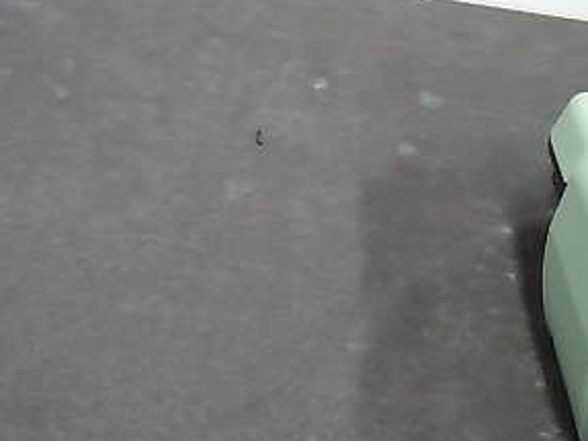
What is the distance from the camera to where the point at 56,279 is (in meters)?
0.34

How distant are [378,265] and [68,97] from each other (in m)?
0.19

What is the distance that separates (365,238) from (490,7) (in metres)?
0.35

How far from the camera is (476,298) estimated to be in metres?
0.36

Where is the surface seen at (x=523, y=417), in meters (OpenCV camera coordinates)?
(0.076, 0.065, 0.305)

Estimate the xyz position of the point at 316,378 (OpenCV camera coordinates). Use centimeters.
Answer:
(0.8, 5.3, 31.0)

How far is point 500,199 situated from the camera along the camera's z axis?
0.43 meters

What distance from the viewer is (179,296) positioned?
338 mm

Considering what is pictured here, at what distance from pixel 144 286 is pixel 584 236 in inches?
6.14

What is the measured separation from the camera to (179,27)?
569 mm

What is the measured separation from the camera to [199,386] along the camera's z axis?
29.8 centimetres

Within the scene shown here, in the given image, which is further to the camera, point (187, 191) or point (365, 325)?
point (187, 191)

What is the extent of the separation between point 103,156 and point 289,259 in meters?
0.11

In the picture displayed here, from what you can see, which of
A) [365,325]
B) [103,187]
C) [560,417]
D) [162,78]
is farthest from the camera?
[162,78]

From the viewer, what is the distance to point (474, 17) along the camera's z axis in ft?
2.16

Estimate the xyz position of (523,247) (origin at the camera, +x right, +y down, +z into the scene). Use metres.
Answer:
(0.099, 0.012, 0.400)

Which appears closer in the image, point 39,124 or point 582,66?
point 39,124

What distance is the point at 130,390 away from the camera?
293mm

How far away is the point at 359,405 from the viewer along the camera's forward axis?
301 millimetres

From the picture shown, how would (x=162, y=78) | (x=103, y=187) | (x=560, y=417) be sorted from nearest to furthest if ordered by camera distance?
1. (x=560, y=417)
2. (x=103, y=187)
3. (x=162, y=78)

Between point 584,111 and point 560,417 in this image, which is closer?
point 560,417

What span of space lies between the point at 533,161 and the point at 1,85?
270mm

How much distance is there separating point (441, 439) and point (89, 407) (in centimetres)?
11.0
